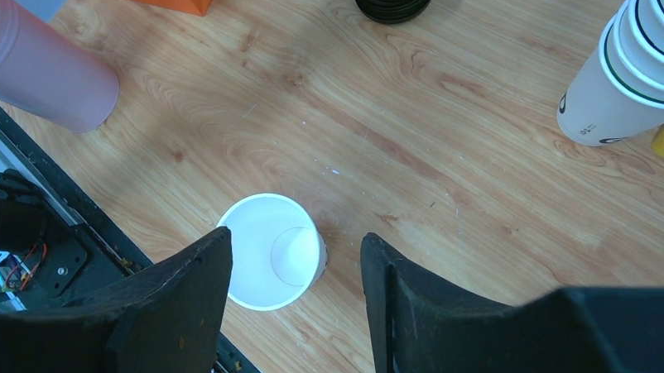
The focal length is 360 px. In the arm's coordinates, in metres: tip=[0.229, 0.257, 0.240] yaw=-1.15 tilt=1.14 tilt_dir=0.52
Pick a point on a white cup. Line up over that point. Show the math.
White cup: pixel (280, 251)
Spot straight below the gripper: (355, 264)
Gap right in the picture ≈ -0.077 m
Gap up in the picture ≈ 0.016 m
Picture right, in the arm's axes = (cos(yaw), sin(yaw)) = (cos(-1.15), sin(-1.15)) = (0.408, -0.913)
Picture up, in the arm's axes = (-sin(yaw), cos(yaw)) = (0.913, 0.408)
Move = gap right · picture right + gap up · picture up = -0.077 · (0.408, -0.913) + 0.016 · (0.913, 0.408) = (-0.017, 0.077) m
New position = tip + move = (0.229, 0.257) + (-0.017, 0.077) = (0.212, 0.334) m
Distance to move = √((-0.017)² + 0.077²) = 0.079 m
Lined up before the move (within 0.02 m)? 0.079 ≥ 0.02, so no
